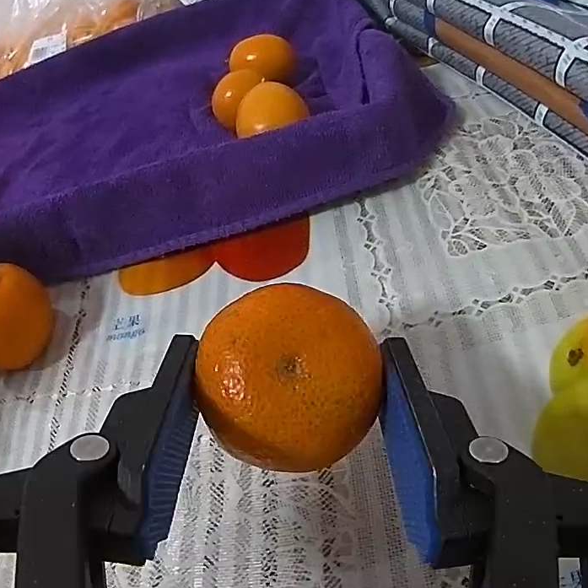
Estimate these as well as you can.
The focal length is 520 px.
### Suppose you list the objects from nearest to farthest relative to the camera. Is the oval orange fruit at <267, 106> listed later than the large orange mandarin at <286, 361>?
yes

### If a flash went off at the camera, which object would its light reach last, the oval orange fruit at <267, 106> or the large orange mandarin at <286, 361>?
the oval orange fruit

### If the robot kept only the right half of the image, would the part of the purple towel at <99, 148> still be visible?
no

